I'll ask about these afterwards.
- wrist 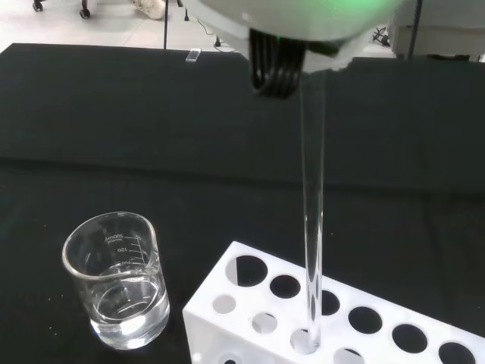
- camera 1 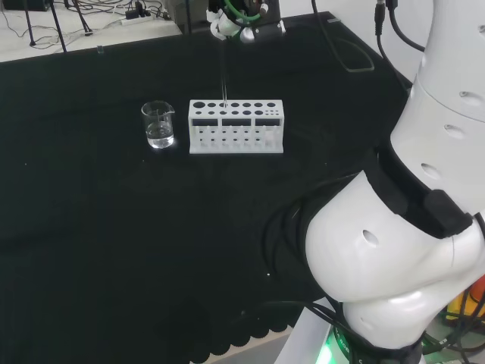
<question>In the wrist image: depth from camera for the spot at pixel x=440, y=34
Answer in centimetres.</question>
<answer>203.7 cm</answer>
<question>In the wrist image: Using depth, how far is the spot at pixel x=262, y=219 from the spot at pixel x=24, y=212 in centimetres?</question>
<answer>26.3 cm</answer>
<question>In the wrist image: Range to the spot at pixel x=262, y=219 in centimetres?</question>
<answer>50.0 cm</answer>
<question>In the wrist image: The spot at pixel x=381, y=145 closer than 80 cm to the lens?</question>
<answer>yep</answer>
